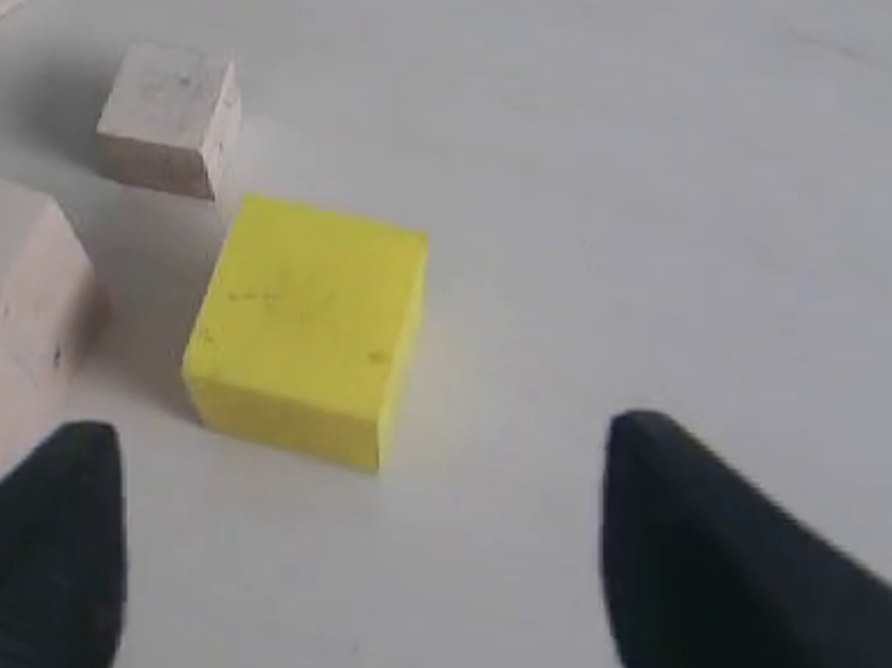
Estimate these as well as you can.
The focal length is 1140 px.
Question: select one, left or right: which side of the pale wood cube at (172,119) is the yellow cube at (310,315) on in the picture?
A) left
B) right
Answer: B) right

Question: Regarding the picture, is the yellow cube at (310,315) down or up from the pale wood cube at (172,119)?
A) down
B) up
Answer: A) down

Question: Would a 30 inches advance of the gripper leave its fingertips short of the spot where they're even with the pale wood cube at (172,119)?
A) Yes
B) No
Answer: B) No

